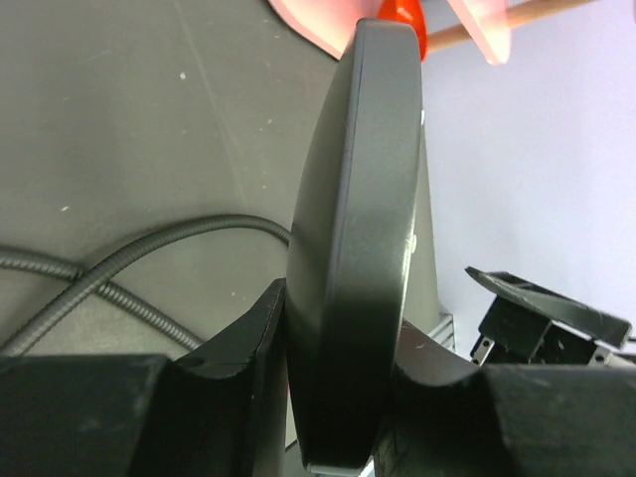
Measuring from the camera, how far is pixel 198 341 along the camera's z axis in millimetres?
340

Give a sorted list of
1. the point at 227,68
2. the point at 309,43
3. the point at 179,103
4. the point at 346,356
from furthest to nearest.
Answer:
the point at 309,43
the point at 227,68
the point at 179,103
the point at 346,356

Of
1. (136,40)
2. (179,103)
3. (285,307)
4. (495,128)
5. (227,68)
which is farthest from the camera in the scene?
(495,128)

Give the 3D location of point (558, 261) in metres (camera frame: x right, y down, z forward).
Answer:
(0.456, 0.044, 0.743)

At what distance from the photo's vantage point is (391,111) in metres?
0.076

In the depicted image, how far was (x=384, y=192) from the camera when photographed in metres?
0.073

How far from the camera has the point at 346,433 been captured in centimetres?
8.1

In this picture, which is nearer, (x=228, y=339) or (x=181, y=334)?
(x=228, y=339)

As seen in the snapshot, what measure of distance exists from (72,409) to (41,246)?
28.0 cm

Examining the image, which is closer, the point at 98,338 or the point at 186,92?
the point at 98,338

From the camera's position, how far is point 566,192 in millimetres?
722

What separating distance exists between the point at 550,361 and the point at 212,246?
0.315m

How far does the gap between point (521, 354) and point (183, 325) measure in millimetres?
292

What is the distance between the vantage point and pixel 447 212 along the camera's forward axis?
85.6cm

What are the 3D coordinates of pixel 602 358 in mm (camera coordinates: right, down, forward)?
(223, 95, 307)

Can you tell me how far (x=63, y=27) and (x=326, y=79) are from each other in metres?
0.328

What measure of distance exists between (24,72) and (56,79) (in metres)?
0.018

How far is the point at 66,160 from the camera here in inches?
10.67

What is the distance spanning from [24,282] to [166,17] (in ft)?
0.811

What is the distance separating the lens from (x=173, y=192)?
339mm

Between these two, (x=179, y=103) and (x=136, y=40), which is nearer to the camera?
(x=136, y=40)

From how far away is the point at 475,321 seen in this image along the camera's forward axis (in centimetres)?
87.7

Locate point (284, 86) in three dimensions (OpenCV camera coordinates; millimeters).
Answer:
(-46, -181, 461)
